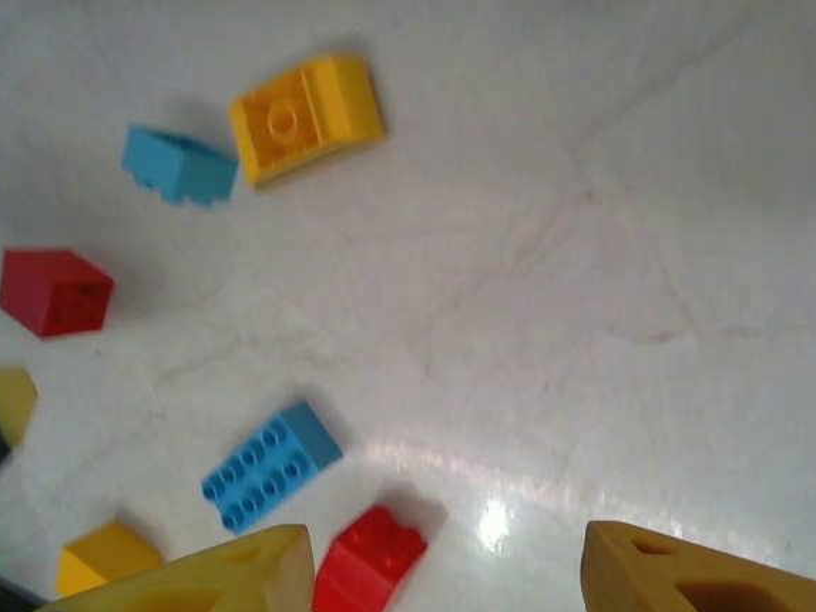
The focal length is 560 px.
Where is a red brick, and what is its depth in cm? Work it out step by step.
Location: (365, 574)
Edges: (328, 550), (393, 591)
Size in pixels = sqrt((393 - 328)^2 + (591 - 550)^2) = 77 px
Actual size: about 3.0 cm
Distance = focal length * actual size / size in pixels = 560 * 3.0 / 77 = 21.8 cm
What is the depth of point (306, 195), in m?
0.236
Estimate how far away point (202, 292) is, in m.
0.267
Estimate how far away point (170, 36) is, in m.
0.251
